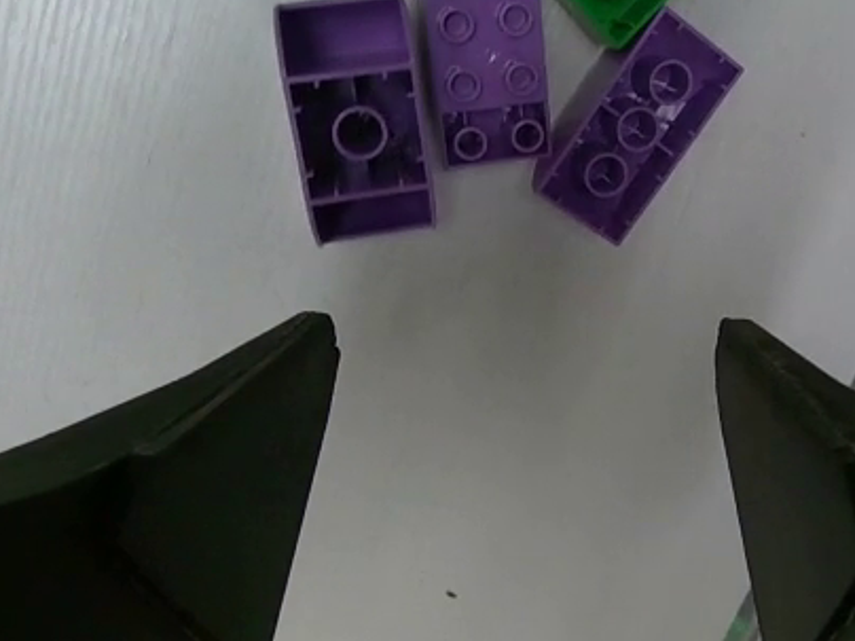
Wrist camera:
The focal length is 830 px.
After a vertical flip (top swapped with bottom), which half of the image would the purple lego located at column 644, row 102 be in, left or right?
=> right
Suppose the image is cut down the middle and the two halves trade places. Would the purple lego located at column 644, row 102 then sit in the right-hand half?
=> no
